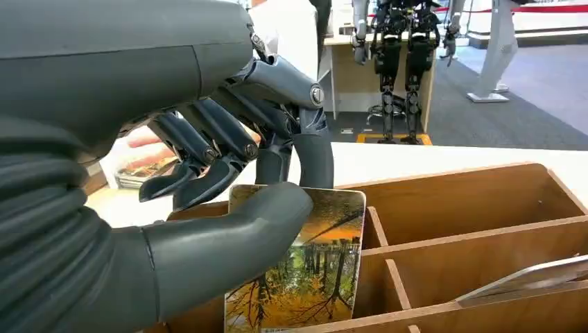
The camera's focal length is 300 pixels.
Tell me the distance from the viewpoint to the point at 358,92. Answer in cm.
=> ~263.1 centimeters.
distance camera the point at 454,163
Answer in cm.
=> ~43.4 centimeters.
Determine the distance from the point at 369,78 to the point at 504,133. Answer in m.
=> ~1.119 meters.
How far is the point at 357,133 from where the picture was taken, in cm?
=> ~236.7 centimeters.
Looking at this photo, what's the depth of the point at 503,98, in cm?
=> ~279.4 centimeters.
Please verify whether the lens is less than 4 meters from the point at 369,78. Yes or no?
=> Yes.
